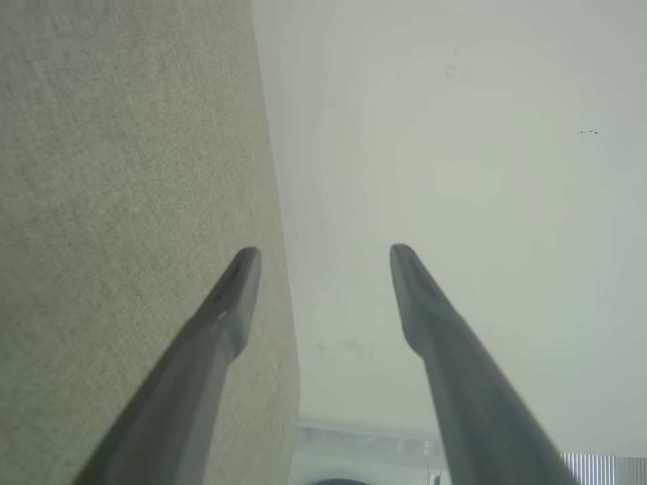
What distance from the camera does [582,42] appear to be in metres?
0.465

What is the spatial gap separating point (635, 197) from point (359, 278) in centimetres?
58.6

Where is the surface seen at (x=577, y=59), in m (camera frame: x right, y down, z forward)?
(0.402, -0.291, 0.480)

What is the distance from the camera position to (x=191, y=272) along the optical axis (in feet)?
0.695

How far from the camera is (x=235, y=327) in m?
0.082

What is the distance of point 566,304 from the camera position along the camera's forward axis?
30.18 inches

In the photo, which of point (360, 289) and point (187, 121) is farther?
point (360, 289)

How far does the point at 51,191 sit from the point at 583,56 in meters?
0.679

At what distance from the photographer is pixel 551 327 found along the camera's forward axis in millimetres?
815

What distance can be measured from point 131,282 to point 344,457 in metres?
1.284

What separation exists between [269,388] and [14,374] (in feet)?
1.012

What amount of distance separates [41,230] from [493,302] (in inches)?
33.86

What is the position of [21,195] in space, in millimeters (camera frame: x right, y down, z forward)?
(-102, -16, 111)

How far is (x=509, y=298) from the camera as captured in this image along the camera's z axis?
77.9 cm

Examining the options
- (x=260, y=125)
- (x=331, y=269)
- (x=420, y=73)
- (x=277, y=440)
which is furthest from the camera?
(x=331, y=269)

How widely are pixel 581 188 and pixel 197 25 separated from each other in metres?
0.697

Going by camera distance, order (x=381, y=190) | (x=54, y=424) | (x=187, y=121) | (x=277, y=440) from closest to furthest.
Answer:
(x=54, y=424) → (x=187, y=121) → (x=277, y=440) → (x=381, y=190)

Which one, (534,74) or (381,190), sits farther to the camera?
(381,190)

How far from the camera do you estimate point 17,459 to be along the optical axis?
0.117 metres

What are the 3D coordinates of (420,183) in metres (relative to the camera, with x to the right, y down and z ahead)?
(0.191, -0.117, 0.637)

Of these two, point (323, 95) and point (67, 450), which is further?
point (323, 95)

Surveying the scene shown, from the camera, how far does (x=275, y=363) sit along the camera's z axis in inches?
16.35

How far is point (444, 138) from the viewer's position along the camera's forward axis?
580 millimetres
